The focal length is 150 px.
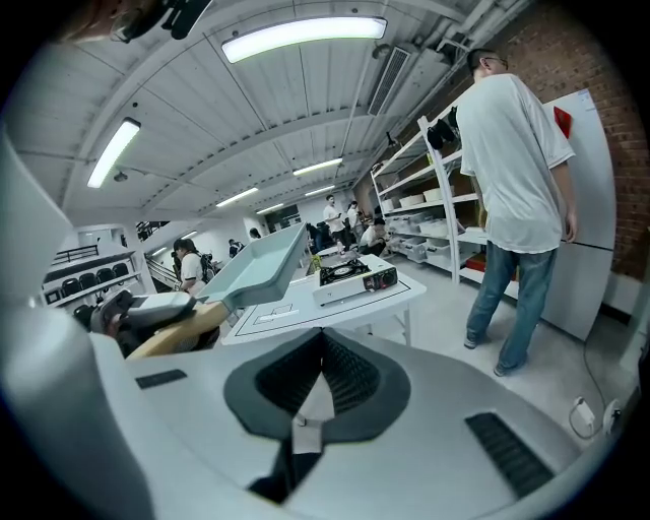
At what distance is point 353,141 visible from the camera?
3.239 m

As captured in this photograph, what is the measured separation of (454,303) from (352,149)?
4204 millimetres

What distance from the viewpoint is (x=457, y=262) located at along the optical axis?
1.478 meters

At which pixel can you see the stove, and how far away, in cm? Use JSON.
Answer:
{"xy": [351, 279], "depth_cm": 56.5}

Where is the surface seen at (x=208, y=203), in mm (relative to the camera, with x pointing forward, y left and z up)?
(3974, 3630, 1579)

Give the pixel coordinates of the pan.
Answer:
(259, 266)

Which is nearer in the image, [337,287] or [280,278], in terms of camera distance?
[280,278]

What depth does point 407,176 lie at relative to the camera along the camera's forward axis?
2812 millimetres

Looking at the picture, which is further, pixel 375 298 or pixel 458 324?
pixel 458 324

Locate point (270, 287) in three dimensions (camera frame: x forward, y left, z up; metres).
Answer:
(0.162, 0.060, -0.037)

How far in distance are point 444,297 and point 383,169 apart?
95.33 inches

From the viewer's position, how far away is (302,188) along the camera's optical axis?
5044 mm

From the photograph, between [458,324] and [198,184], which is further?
[198,184]

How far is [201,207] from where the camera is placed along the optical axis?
3.999m

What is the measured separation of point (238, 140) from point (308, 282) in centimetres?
270.9

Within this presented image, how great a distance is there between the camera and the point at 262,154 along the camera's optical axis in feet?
8.984

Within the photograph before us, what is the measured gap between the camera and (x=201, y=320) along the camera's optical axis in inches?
4.80

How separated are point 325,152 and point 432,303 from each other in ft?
12.830

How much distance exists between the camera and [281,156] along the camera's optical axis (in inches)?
121.24
